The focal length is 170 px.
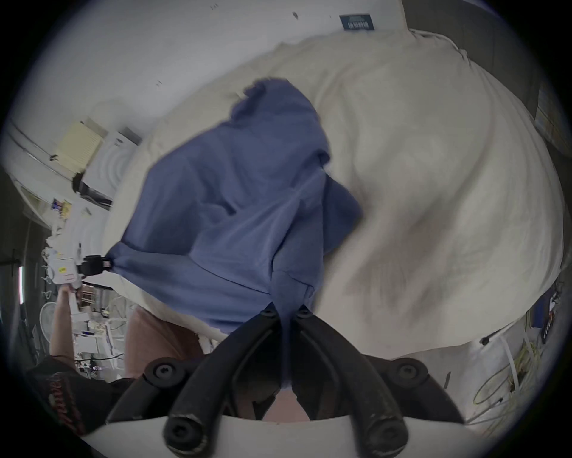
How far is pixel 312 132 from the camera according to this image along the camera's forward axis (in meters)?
0.211

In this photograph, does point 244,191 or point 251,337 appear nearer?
point 251,337

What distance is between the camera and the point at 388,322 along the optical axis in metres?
0.129

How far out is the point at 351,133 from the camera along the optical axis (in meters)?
0.197

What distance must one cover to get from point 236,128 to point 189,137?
8.89 inches

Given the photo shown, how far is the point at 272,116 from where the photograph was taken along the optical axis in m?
0.251

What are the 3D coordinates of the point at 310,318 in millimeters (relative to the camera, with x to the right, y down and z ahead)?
(14, 49, 85)

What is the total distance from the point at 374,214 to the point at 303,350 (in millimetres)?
144

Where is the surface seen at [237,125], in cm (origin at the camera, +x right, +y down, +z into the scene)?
(-9.7, -20.7, 28.9)

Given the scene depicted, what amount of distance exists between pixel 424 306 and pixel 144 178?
0.819 meters

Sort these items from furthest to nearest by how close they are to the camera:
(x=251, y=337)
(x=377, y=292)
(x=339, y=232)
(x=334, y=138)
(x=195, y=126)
(x=195, y=126), (x=334, y=138), (x=339, y=232), (x=377, y=292), (x=251, y=337)

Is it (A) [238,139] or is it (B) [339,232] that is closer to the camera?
(B) [339,232]

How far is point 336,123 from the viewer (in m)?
0.210

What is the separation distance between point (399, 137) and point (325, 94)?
15.2cm

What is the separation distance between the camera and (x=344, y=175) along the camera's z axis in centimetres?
18.5

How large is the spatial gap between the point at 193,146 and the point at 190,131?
159 mm

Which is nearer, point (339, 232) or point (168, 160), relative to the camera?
point (339, 232)

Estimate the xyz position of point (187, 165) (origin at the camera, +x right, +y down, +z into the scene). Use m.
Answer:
(-0.213, -0.137, 0.312)

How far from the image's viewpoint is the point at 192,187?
28.2 centimetres

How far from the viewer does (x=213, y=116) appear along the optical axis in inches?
15.01

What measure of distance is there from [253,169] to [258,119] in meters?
0.119

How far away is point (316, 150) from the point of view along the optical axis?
201 millimetres

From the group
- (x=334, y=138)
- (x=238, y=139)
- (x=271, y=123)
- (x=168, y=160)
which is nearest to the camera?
(x=334, y=138)
